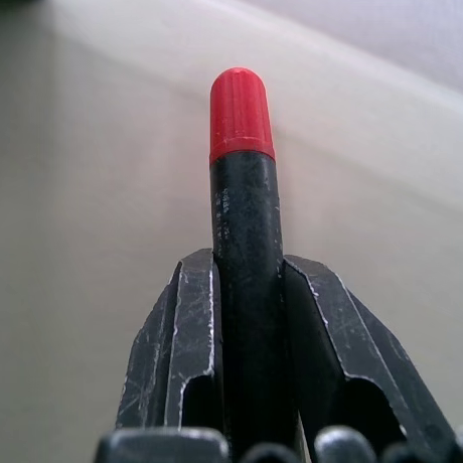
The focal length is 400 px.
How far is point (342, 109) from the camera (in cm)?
13.7
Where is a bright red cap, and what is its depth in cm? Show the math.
Pixel: (240, 125)
Edge pixels: (210, 116), (267, 112)
Size in pixels = √((267 - 210)² + (116 - 112)²) = 57 px
Real size ≈ 1.5 cm
Distance = focal length × real size / size in pixels = 400 × 1.5 / 57 = 10.5 cm
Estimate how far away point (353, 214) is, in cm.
11.9
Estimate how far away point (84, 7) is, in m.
0.141
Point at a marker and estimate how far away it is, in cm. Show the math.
Pixel: (245, 200)
Edge pixels: (218, 264), (282, 259)
Size in pixels = √((282 - 218)² + (264 - 259)²) = 64 px
Real size ≈ 1.4 cm
Distance = focal length × real size / size in pixels = 400 × 1.4 / 64 = 8.8 cm
